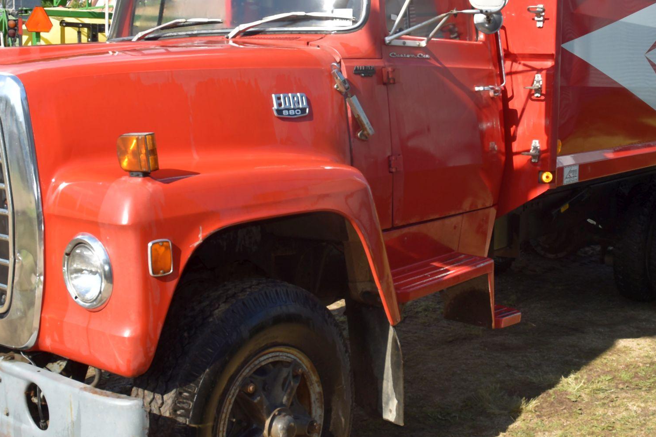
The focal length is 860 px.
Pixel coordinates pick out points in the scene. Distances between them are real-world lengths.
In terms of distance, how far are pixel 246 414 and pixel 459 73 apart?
2051mm

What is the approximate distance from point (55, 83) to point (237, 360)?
107 cm

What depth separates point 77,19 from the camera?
67.7ft

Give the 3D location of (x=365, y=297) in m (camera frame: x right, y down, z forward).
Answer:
(0.16, 0.32, 3.52)

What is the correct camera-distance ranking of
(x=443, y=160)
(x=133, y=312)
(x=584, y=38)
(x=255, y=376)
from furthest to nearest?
(x=584, y=38) > (x=443, y=160) > (x=255, y=376) > (x=133, y=312)

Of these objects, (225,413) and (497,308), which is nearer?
(225,413)

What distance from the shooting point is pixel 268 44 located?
3.62 meters

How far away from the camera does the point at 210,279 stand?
3192 millimetres

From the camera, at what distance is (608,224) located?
6.63 meters

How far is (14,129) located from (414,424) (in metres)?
2.53

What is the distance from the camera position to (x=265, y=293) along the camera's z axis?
3.01 m

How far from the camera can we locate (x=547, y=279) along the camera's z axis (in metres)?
7.54

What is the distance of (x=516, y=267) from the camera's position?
8.01 m

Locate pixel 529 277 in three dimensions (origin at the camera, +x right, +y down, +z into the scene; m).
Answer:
(1.80, 0.53, 7.62)

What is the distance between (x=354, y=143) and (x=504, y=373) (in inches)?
85.8

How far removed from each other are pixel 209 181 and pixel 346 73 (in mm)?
1017

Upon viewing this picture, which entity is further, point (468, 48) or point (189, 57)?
point (468, 48)

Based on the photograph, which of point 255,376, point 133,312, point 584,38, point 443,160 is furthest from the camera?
point 584,38

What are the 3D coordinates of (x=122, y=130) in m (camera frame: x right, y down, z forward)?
(-0.69, -0.30, 2.90)

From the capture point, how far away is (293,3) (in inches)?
148

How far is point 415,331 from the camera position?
235 inches

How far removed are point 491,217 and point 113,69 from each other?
7.81ft
